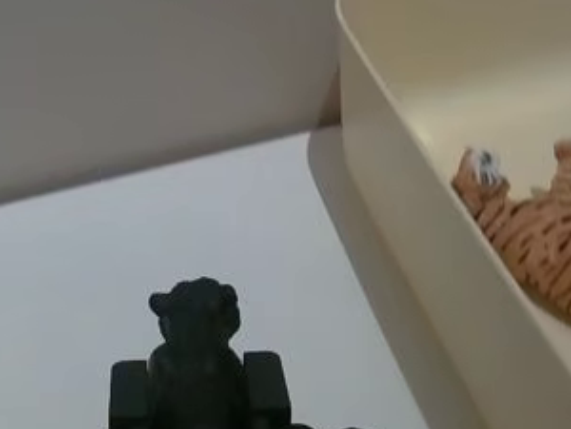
Q1. The point at x=196, y=426 vs the point at x=467, y=155, which is nearer the lens?
A1. The point at x=196, y=426.

Q2. The point at x=265, y=321 vs the point at x=301, y=151, which is nearer the lens?
A2. The point at x=265, y=321.

Q3. The point at x=377, y=349 vs the point at x=238, y=189, which is nearer the lens?
A3. The point at x=377, y=349.

